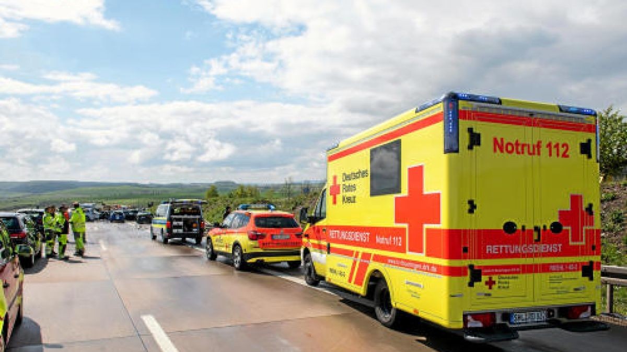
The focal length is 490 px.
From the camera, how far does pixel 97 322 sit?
300 inches

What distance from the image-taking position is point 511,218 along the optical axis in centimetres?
603

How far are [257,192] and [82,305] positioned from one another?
65942 mm

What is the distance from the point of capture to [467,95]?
233 inches

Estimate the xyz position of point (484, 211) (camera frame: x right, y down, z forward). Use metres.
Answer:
(2.04, 0.43, 5.89)

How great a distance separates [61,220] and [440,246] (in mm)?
14372

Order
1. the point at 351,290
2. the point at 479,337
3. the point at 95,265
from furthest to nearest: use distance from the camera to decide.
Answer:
the point at 95,265
the point at 351,290
the point at 479,337

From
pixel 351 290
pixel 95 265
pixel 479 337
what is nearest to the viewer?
pixel 479 337

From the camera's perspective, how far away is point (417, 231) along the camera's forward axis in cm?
634

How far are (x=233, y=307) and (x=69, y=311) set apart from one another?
275 centimetres

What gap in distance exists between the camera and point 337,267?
9.05 m

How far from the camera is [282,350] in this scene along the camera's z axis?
6234 millimetres

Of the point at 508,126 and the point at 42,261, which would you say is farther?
the point at 42,261

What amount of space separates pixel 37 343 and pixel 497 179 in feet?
20.3

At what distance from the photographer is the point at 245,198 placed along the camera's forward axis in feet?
192

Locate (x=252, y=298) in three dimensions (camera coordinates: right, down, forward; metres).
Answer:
(-1.18, 2.38, 9.60)

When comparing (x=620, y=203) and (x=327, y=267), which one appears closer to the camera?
(x=327, y=267)

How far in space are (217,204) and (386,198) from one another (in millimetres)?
56206

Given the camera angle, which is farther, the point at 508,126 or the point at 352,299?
the point at 352,299

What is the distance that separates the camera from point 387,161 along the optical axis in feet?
23.6

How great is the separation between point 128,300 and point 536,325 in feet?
23.4

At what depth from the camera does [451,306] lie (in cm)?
569

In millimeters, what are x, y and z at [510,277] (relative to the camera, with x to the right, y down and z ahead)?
(2377, 1231, 5977)
